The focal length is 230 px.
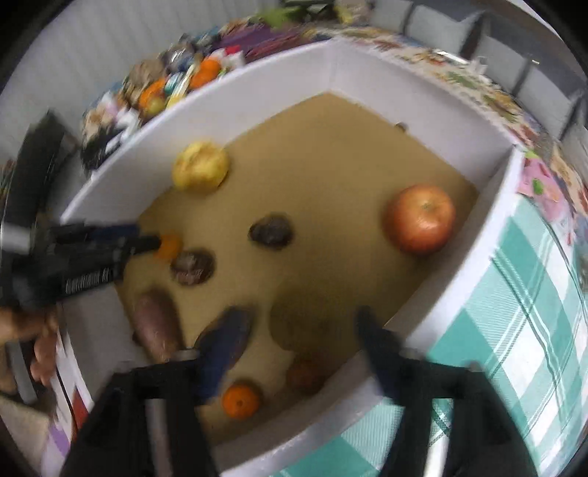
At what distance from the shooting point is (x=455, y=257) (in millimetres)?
132

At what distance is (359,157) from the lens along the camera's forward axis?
0.815 ft

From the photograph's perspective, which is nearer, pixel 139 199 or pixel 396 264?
pixel 396 264

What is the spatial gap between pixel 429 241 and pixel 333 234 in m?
0.092

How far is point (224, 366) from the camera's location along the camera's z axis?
8.2cm

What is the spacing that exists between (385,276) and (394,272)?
0.033ft

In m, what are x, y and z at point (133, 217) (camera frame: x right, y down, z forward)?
(-0.222, -0.048, 0.245)

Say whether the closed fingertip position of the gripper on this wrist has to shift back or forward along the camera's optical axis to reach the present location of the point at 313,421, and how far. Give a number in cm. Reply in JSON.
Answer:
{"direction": "back", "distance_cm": 4.4}

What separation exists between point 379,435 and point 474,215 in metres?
0.230

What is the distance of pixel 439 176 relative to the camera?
9.12 inches

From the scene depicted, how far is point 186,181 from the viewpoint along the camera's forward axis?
0.213 m

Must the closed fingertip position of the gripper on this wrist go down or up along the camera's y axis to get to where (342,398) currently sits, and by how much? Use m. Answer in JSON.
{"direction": "down", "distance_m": 0.033}

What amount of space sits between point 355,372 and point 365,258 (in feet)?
0.377

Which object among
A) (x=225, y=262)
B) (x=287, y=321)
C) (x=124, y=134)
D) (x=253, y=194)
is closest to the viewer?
(x=287, y=321)

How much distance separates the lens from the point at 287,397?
0.169 m

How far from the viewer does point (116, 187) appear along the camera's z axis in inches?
7.68

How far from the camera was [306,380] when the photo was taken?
0.506 feet

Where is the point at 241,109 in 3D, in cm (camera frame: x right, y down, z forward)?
(-7.3, -18.6, 24.7)

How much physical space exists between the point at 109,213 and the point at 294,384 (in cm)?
28.5

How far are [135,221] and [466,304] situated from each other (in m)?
0.416

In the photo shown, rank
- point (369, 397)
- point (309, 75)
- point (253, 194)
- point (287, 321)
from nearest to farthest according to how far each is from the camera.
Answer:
point (369, 397)
point (287, 321)
point (253, 194)
point (309, 75)

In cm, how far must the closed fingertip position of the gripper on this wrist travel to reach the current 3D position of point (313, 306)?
6.9

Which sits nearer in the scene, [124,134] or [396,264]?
[396,264]

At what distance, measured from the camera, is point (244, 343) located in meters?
0.189

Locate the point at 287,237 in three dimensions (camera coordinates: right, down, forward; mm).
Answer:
(-9, -13, 200)

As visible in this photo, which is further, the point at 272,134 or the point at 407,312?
the point at 272,134

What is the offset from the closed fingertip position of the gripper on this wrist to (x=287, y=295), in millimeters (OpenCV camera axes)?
(-10, 3, 72)
